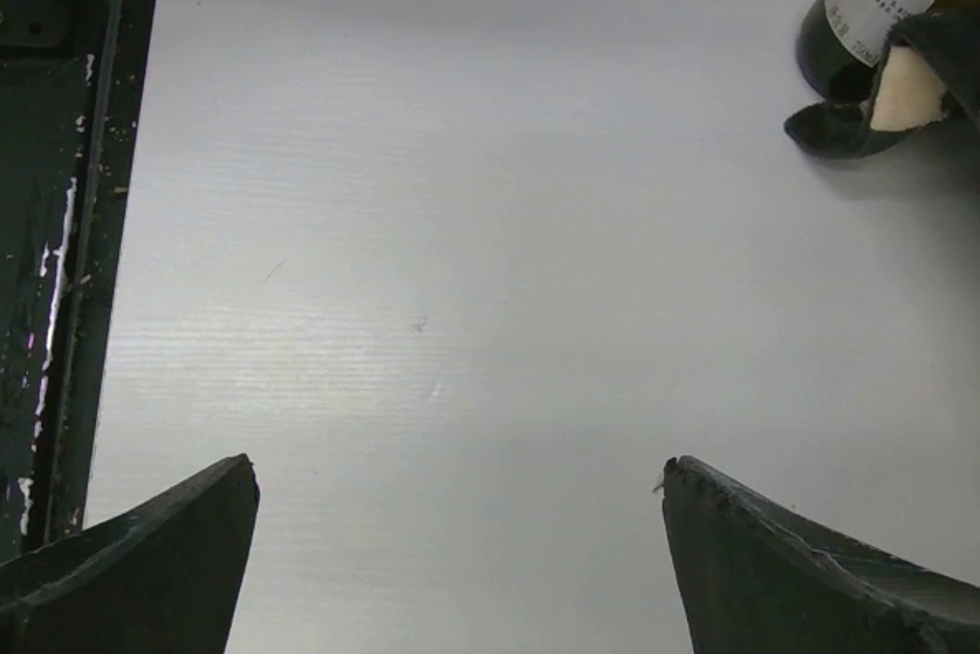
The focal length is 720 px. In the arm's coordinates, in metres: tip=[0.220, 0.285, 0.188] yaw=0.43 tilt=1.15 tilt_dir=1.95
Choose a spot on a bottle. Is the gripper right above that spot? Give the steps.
Bottle: at (831, 68)
Spot straight below the gripper: (412, 528)
Error right in the picture ~ 0.219 m
Error up in the picture ~ 0.242 m
Picture right, in the arm's axes = (cos(yaw), sin(yaw)) = (cos(0.43), sin(0.43)) = (0.909, 0.417)
Picture up, in the arm's axes = (-sin(yaw), cos(yaw)) = (-0.417, 0.909)
Move = error right * picture right + error up * picture up = 0.219 * (0.909, 0.417) + 0.242 * (-0.417, 0.909) = (0.098, 0.311) m
New position = tip + move = (0.220, 0.285) + (0.098, 0.311) = (0.318, 0.596) m
Distance to move = sqrt(0.098**2 + 0.311**2) = 0.326 m
Lined up (within 0.02 m)? 0.326 >= 0.02, so no
